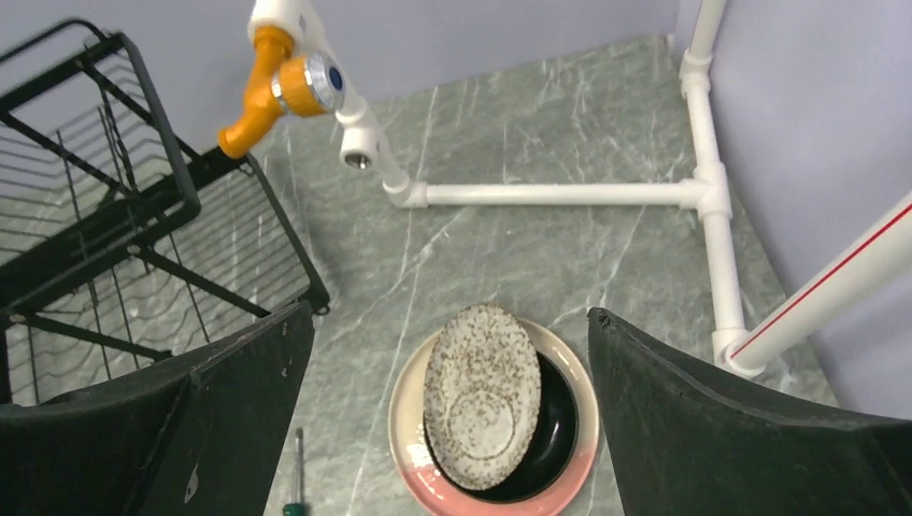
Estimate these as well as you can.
To fit around the speckled plate at pixel 483,375, the fingers should spread 5 inches.
The longest visible dimension of the speckled plate at pixel 483,375 is 7 inches.
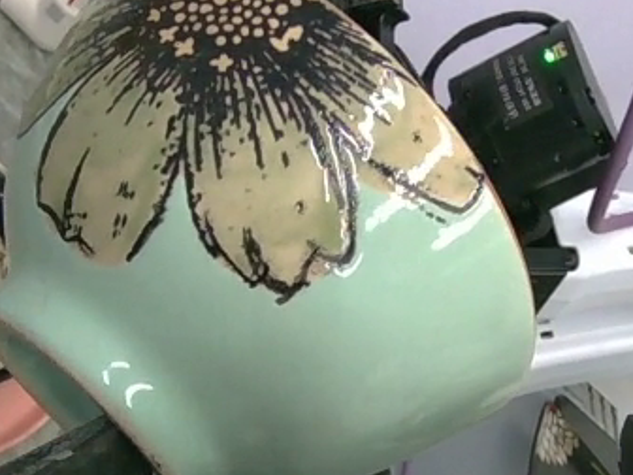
To fit around the mug at pixel 260,296, the fingers should spread 4 inches.
